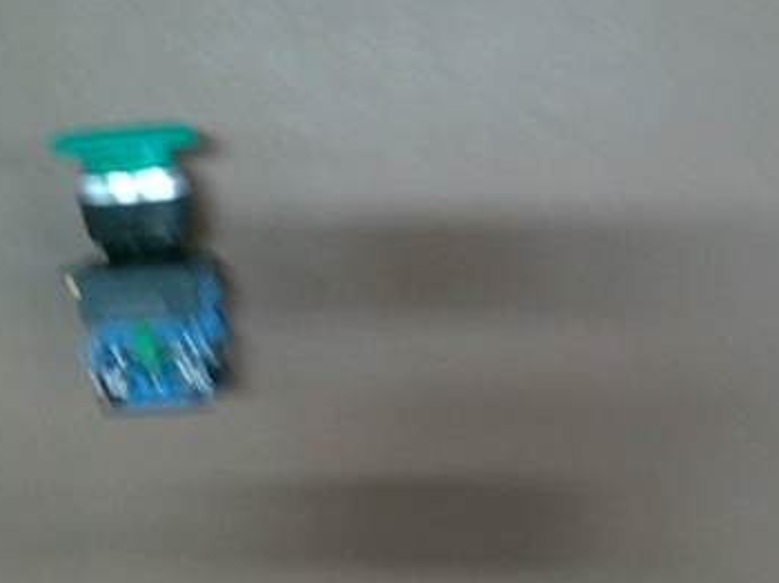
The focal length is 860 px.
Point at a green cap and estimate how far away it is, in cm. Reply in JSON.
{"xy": [143, 147], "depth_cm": 23.8}
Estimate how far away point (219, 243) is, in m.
0.265
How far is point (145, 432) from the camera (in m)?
0.280
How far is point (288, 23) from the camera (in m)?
0.249
